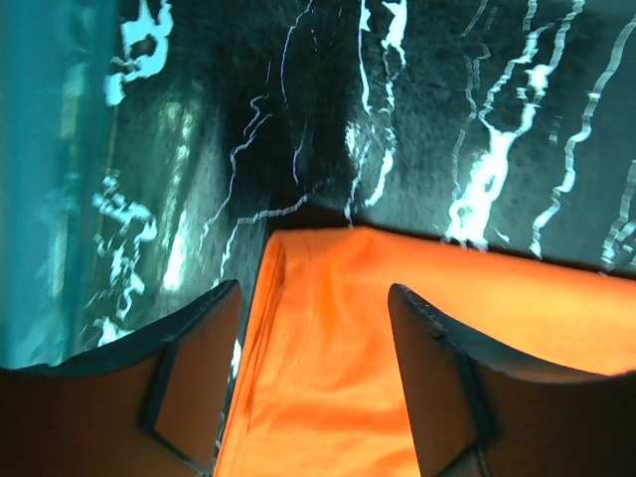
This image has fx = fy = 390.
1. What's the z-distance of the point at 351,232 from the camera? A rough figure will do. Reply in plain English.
The estimated depth of the point at 351,232 from the camera is 18 cm.
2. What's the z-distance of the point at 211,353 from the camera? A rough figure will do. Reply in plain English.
The estimated depth of the point at 211,353 from the camera is 11 cm.
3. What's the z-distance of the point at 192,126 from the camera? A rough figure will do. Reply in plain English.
The estimated depth of the point at 192,126 from the camera is 15 cm.
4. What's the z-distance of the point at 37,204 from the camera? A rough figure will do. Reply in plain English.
The estimated depth of the point at 37,204 from the camera is 16 cm.
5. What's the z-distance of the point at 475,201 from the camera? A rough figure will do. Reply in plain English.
The estimated depth of the point at 475,201 from the camera is 18 cm.
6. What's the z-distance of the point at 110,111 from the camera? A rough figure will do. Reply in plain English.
The estimated depth of the point at 110,111 from the camera is 15 cm.
